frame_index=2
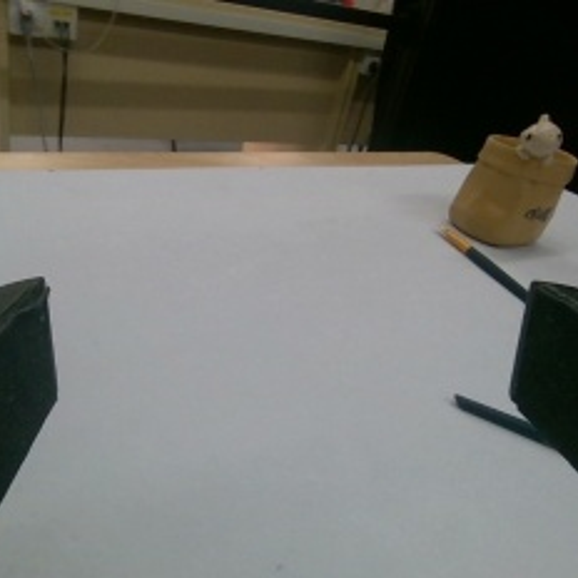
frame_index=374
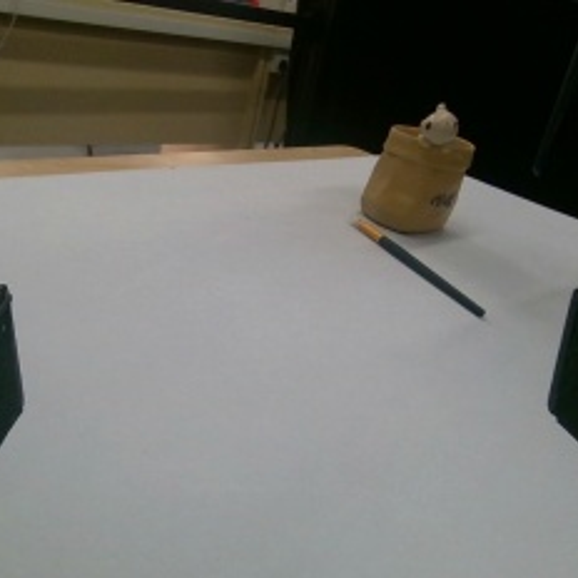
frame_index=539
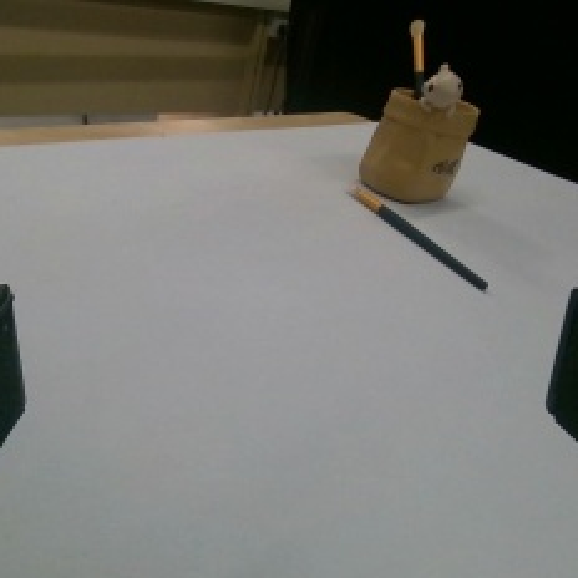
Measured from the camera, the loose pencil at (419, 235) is 376 millimeters away.
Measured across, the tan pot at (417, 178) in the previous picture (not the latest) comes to 71 millimeters.
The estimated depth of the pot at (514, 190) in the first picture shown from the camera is 427 millimeters.
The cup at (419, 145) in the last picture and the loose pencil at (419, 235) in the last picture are 88 millimeters apart.
